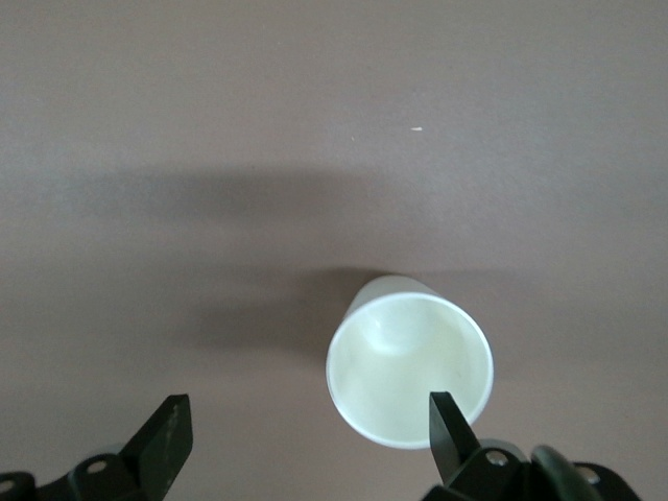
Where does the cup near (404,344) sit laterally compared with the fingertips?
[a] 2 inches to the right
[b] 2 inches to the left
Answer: [a]
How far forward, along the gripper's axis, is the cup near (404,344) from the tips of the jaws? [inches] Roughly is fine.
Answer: 4 inches
